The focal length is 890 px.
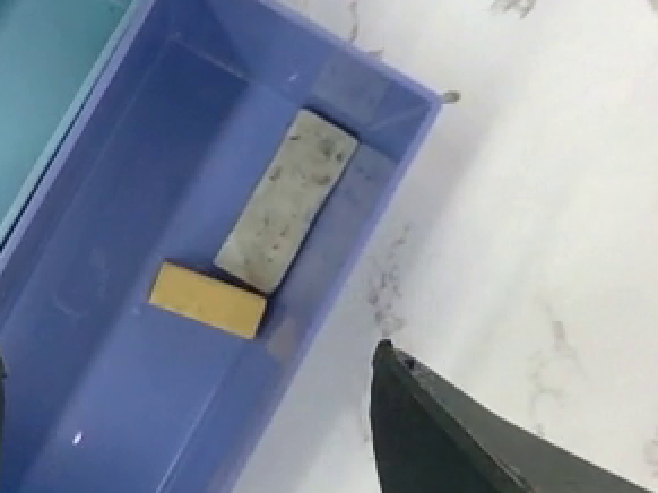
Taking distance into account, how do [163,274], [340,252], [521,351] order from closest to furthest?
1. [340,252]
2. [163,274]
3. [521,351]

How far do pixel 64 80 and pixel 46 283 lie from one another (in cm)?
6.3

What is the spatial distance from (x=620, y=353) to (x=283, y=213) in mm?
120

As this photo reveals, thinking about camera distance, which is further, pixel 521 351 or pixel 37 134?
pixel 521 351

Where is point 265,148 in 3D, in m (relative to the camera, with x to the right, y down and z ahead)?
(-0.020, -0.031, 0.276)

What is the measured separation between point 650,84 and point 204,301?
0.163 m

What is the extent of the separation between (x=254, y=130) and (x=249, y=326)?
6.4 cm

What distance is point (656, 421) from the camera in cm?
30.0

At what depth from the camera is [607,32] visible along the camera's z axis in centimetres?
30.2

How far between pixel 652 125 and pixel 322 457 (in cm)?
15.1

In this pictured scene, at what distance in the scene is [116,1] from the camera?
268 millimetres

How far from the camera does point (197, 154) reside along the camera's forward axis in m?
0.273

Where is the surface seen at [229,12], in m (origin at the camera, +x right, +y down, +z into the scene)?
(-0.026, -0.060, 0.226)

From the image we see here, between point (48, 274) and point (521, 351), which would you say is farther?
point (521, 351)

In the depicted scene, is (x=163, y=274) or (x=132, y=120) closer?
(x=163, y=274)

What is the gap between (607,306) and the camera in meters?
0.299

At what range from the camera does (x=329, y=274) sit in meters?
0.222

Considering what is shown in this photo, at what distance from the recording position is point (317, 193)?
0.269 meters

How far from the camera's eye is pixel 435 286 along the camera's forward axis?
289mm

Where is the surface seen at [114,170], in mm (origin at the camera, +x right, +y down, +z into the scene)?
(-67, -23, 268)

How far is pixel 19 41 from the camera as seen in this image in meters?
0.264

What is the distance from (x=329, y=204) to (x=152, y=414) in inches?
3.31

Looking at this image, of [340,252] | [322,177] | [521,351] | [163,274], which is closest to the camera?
[340,252]
